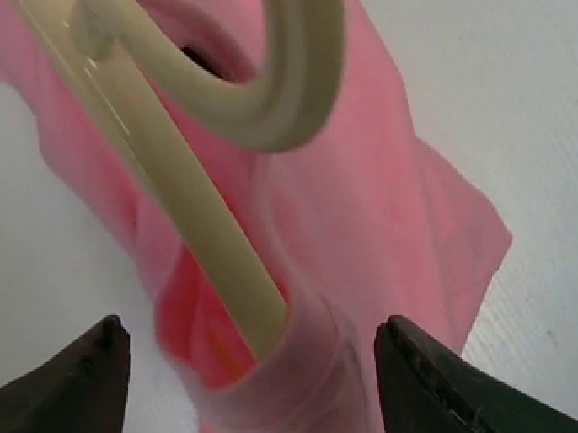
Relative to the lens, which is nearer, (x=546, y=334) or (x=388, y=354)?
(x=388, y=354)

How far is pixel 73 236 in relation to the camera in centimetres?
34.6

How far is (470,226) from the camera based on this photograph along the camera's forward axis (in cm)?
33.3

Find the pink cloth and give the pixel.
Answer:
(302, 390)

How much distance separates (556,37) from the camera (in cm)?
33.2

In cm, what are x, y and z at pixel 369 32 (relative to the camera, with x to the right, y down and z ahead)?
(3.9, -9.1, 33.1)

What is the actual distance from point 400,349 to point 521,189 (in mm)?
233

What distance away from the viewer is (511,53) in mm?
333

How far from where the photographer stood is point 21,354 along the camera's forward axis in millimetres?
351

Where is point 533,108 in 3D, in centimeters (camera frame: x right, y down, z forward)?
(12.0, -5.3, 33.3)

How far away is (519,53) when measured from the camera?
1.092 ft

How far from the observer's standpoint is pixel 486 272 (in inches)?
13.17

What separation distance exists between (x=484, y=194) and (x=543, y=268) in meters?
0.047

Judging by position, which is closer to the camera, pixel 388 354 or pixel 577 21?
pixel 388 354

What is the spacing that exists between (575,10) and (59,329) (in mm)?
309

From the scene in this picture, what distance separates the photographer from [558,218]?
334 millimetres

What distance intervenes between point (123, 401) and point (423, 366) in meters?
0.066

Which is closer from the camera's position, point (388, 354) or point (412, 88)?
point (388, 354)
